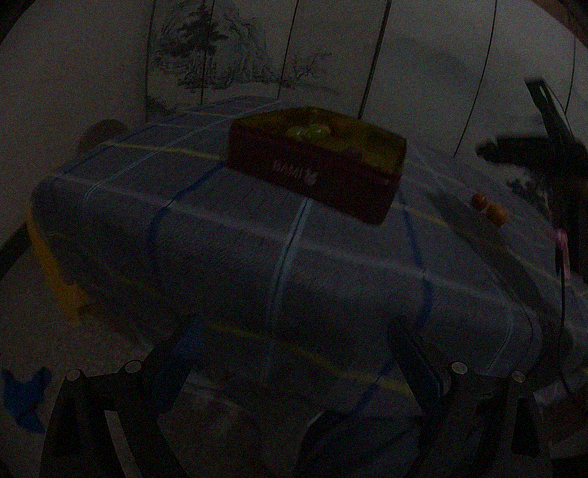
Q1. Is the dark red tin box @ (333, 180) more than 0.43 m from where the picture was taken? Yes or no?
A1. no

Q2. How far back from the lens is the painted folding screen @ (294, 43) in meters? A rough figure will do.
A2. 0.96 m

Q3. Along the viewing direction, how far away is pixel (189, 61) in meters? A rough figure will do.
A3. 1.11 m

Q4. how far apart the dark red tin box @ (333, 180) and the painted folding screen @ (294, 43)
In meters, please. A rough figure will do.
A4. 1.24 m

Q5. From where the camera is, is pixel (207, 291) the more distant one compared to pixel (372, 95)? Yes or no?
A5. no

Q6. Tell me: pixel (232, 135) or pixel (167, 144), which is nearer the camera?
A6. pixel (232, 135)

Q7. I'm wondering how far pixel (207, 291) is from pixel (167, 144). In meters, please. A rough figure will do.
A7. 0.24 m

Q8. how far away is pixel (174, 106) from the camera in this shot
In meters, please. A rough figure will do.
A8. 1.33 m

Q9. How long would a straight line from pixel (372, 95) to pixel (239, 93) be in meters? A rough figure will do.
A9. 0.77 m

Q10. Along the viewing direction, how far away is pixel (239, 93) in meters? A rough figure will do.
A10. 1.21 m

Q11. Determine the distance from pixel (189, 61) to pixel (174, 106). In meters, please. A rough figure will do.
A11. 0.35 m

